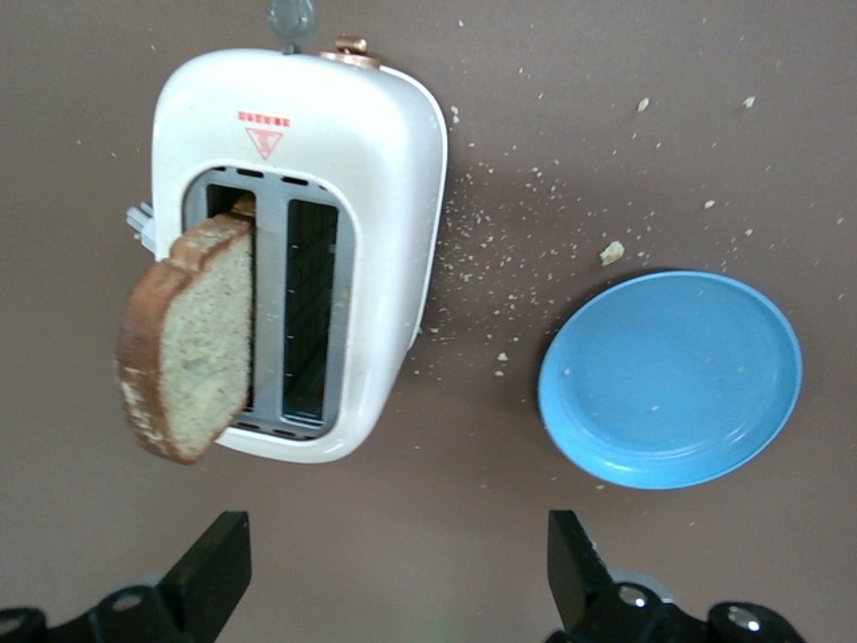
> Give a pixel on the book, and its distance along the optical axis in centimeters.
no book visible
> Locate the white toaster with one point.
375,161
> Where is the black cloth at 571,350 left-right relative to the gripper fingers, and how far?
not in the image
